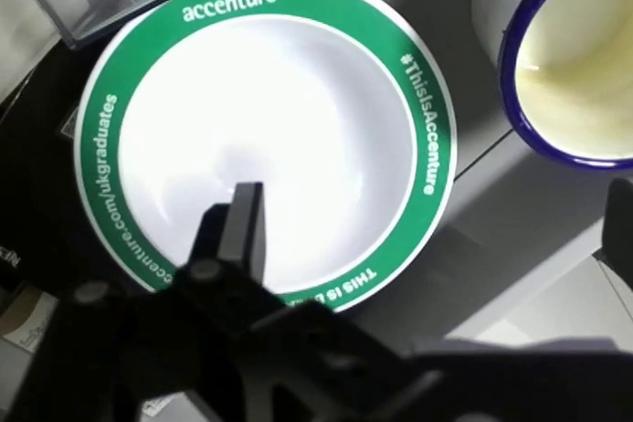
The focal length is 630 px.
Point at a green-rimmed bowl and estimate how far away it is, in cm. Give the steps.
Location: (279, 140)
Edge pixels: (77, 112), (455, 155)
Size in pixels = √((455 − 77)² + (155 − 112)²) = 380 px
Real size ≈ 16.3 cm
Distance from the camera = focal length × real size ÷ size in pixels = 630 × 16.3 ÷ 380 = 27.0 cm
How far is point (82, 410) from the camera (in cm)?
8.2
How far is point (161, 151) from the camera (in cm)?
27.2
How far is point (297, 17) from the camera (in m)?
0.256
